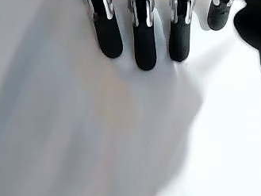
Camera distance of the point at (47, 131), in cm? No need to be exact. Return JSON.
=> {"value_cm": 18}
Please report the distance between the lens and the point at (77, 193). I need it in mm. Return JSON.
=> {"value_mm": 177}
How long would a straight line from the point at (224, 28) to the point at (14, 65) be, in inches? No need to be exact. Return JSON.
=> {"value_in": 6}
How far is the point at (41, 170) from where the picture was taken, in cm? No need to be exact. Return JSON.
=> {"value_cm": 17}
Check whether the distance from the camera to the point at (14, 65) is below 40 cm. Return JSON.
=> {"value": true}
